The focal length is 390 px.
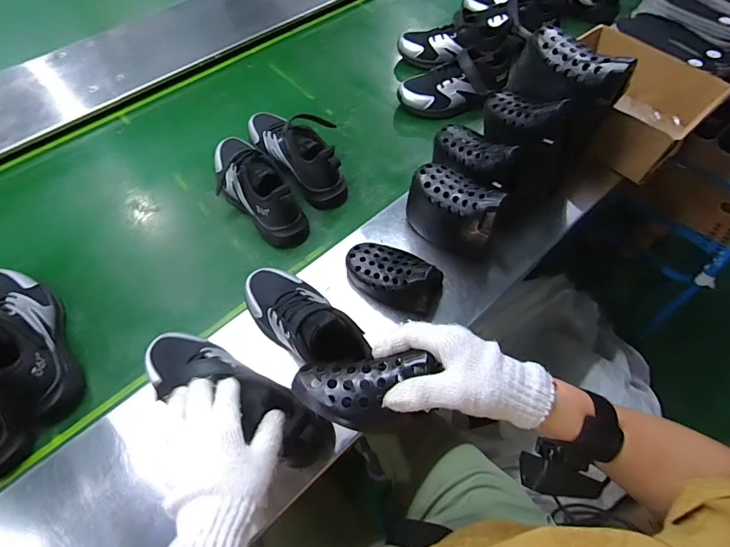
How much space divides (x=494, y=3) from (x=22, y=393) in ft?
3.892

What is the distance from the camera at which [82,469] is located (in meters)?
0.469

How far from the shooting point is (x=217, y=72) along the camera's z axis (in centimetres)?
88.7

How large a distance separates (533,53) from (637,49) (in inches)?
13.80

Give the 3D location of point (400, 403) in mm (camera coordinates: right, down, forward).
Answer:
(30, 111, 335)

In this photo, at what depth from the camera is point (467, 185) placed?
0.542 metres

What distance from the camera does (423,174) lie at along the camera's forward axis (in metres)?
0.562

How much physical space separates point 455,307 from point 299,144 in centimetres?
36.8

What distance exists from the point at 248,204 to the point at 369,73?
1.581 ft

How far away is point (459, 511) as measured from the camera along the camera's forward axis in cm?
56.8

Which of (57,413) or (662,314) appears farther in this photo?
(662,314)

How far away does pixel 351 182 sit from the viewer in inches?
29.29

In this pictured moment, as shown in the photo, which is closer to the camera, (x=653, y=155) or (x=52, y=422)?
(x=52, y=422)

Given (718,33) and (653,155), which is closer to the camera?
(653,155)

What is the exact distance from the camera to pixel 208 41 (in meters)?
0.968

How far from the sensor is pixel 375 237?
0.655m

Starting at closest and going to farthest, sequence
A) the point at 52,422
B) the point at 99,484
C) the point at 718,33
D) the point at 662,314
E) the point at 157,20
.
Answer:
the point at 99,484, the point at 52,422, the point at 718,33, the point at 157,20, the point at 662,314

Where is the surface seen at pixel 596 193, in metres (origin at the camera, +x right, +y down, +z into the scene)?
(0.425, -0.148, 0.726)

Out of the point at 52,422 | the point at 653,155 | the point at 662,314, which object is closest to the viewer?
the point at 52,422

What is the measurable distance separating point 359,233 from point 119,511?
486 mm

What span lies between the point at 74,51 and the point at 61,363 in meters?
0.753

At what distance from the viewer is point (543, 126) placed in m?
0.540

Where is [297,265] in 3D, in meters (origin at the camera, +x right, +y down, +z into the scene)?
(-0.110, -0.013, 0.645)
